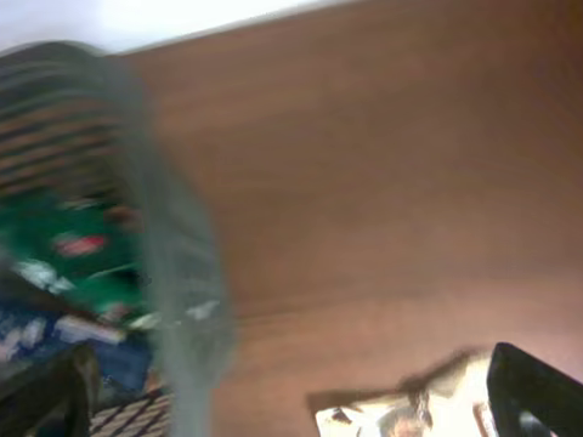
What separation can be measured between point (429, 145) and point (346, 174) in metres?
0.111

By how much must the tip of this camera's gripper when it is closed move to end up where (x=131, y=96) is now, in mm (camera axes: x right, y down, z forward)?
(-101, -112, 154)

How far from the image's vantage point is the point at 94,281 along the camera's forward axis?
0.336 m

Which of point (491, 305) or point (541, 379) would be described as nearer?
point (541, 379)

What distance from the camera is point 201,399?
214 millimetres

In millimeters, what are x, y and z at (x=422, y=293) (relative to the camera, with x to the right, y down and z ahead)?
(156, 89, 468)

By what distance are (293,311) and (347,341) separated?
0.074m

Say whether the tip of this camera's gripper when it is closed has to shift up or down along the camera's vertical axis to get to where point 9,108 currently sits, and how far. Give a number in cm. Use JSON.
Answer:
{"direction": "up", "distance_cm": 11.3}

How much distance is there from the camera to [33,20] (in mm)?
492

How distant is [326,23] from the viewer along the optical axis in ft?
1.794

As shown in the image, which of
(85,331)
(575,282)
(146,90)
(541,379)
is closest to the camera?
(541,379)

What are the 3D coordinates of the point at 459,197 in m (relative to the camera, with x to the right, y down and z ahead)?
(0.207, -0.026, 0.482)

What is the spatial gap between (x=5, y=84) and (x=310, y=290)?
0.357 m

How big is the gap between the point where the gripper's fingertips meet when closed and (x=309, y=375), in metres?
0.402

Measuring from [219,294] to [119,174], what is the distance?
0.181m

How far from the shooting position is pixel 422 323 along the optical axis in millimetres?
462

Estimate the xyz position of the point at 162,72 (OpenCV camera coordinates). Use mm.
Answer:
(-185, -210, 564)

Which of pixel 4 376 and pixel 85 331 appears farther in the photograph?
pixel 4 376

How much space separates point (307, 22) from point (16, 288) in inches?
20.58

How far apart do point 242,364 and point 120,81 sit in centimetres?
35.2

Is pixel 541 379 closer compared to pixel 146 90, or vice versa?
pixel 541 379

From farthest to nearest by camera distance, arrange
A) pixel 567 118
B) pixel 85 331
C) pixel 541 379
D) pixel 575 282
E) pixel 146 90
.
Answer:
pixel 146 90, pixel 567 118, pixel 575 282, pixel 85 331, pixel 541 379

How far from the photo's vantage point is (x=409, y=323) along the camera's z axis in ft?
1.520

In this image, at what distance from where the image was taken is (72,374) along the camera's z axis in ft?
0.276

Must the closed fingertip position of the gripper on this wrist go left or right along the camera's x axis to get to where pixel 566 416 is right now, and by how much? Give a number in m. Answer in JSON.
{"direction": "right", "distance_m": 0.047}

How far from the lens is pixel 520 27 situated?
511 mm

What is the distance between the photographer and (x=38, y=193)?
1.260 ft
